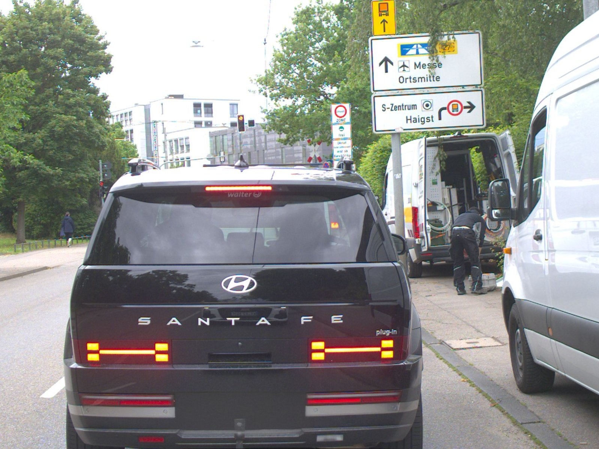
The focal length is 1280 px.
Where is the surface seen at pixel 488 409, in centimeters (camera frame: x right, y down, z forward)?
(140, 136, 949)

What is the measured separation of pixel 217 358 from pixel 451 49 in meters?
17.5

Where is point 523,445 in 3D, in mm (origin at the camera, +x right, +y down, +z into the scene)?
(1422, 1389, 8153)

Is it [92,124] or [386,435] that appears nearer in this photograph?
[386,435]

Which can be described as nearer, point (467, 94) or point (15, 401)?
point (15, 401)

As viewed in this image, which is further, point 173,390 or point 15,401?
point 15,401

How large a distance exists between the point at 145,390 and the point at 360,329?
3.47ft

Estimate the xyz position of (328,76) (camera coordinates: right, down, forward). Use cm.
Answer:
(146, -744, 6467)

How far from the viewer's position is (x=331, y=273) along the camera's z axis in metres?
6.10

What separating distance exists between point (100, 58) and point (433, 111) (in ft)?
127

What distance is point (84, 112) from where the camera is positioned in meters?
58.3

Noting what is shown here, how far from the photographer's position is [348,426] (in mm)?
6068

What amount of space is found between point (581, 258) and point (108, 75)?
174 ft

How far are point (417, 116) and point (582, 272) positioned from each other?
1555cm

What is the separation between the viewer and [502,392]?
400 inches

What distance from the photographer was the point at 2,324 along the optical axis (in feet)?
57.4

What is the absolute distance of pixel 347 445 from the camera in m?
6.02

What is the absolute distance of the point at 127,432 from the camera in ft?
19.7

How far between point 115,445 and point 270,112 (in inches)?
2328

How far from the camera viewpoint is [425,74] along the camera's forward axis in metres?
22.9

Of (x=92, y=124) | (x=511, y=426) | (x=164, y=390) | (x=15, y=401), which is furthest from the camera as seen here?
(x=92, y=124)

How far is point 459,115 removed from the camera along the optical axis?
22.8 meters

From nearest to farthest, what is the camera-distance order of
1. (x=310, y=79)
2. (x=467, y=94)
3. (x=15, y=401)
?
(x=15, y=401)
(x=467, y=94)
(x=310, y=79)
